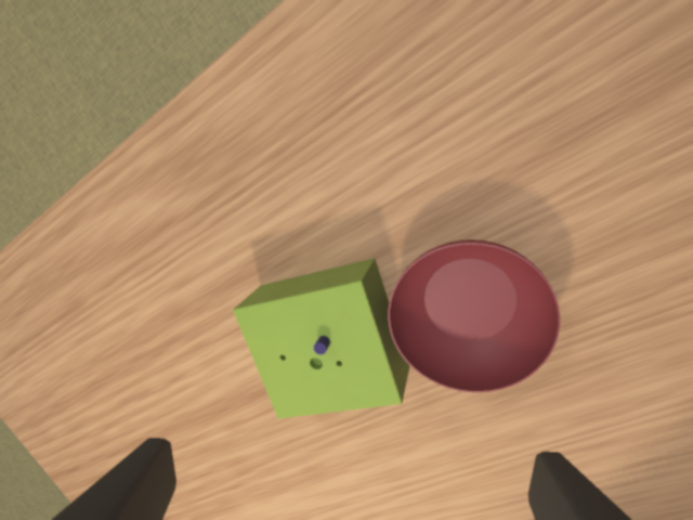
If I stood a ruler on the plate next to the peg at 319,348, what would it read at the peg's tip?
Approx. 1 centimeter.

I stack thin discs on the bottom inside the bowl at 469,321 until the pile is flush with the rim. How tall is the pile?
Approx. 3 centimeters.

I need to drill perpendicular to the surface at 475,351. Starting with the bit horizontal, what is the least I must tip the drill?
Approx. 51 deg.

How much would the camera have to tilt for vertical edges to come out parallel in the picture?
Approx. 66 deg.

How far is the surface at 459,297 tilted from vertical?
Approx. 90 deg.

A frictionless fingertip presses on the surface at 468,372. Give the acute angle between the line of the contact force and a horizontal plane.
Approx. 28 deg.

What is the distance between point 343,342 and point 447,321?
Approx. 7 centimeters.

